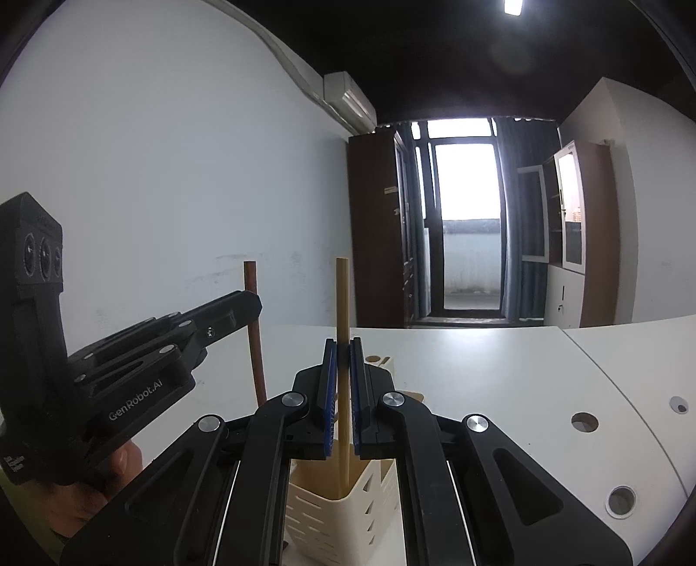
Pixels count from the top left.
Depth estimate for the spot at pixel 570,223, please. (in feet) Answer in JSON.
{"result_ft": 5.0}
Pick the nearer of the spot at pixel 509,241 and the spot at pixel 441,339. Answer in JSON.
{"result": "spot at pixel 441,339"}
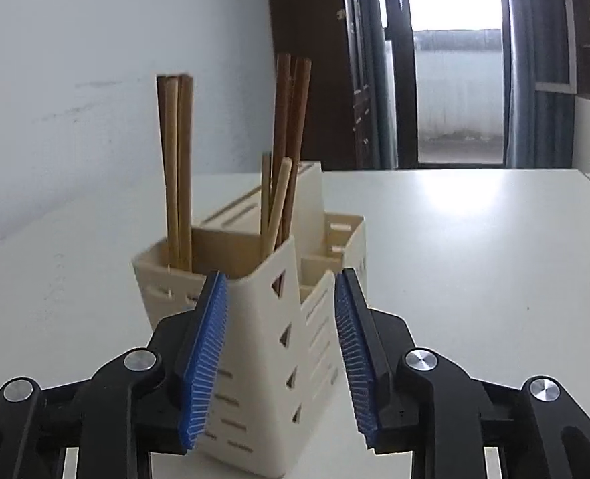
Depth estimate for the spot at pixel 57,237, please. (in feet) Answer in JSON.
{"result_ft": 2.2}
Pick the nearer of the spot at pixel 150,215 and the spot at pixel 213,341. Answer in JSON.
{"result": "spot at pixel 213,341"}
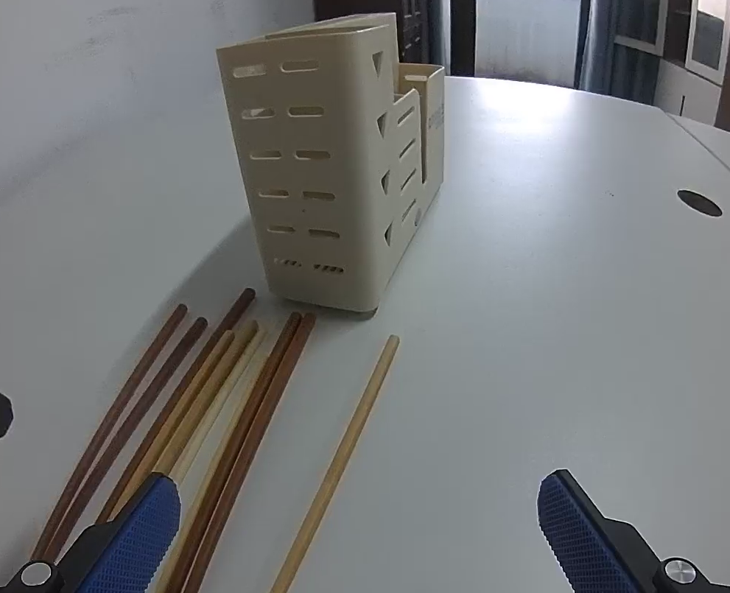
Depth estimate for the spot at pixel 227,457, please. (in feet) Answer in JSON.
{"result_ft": 0.6}
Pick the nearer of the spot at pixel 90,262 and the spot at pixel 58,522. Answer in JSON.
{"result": "spot at pixel 58,522"}
